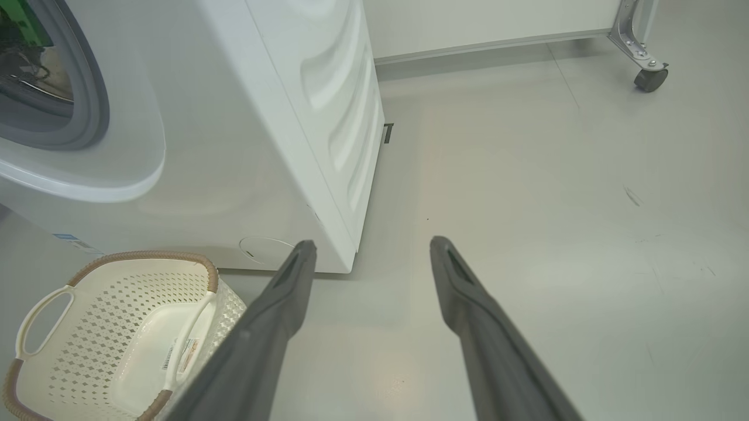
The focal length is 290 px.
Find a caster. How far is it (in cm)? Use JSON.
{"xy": [648, 80], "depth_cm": 63.1}
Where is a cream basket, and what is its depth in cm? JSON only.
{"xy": [105, 372], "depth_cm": 45.5}
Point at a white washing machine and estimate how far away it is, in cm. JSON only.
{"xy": [191, 107], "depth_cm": 24.3}
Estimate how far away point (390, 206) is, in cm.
57.9
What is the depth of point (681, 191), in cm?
47.0
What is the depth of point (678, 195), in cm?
46.7
